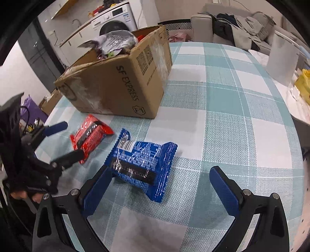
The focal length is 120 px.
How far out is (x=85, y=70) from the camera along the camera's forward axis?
0.105 metres

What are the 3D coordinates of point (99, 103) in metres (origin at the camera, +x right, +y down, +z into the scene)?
(-0.094, -0.048, 0.163)

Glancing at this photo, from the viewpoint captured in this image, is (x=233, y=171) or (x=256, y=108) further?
(x=256, y=108)

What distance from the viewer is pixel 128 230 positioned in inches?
3.68

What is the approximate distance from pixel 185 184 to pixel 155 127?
0.264ft

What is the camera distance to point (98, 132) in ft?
0.467

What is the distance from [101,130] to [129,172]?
2.85 inches

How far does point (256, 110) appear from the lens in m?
0.137

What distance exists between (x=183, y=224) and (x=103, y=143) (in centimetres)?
14.4

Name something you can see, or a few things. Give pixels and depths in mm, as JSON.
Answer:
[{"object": "cardboard box", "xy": [116, 87], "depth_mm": 120}, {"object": "red snack packet", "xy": [89, 135], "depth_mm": 139}, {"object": "blue snack packet", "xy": [143, 164], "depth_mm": 110}]

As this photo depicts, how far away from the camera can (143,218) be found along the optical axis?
0.099 metres

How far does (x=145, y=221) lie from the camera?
0.097 metres

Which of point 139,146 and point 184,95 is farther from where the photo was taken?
point 184,95

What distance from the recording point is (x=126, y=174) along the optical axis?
4.31 inches

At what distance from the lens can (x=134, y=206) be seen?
0.353 feet

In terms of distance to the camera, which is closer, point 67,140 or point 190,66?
point 67,140

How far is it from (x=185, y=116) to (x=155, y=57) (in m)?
0.089

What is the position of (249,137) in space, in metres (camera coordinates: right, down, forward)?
(0.113, 0.004, 0.120)
